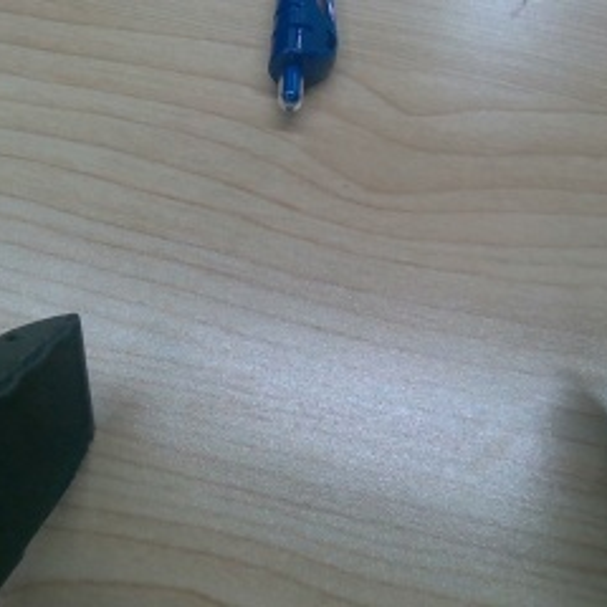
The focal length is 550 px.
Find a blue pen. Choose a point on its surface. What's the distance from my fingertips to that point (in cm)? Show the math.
Where the fingertips would meet: pixel (348, 335), depth ≈ 11.2 cm
Blue pen: pixel (304, 29), depth ≈ 13.1 cm
Forward = object depth − fingertip depth = 13.1 − 11.2 = 1.9 cm
Right of the fingertips ≈ -0.9 cm
Down from the fingertips ≈ -7.2 cm
Distance = √(forward² + right² + down²) = √(1.9² + (-0.9)² + (-7.2)²) = 7.5 cm
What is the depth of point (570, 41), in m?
0.144
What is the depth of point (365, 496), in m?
0.093
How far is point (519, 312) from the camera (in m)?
0.109
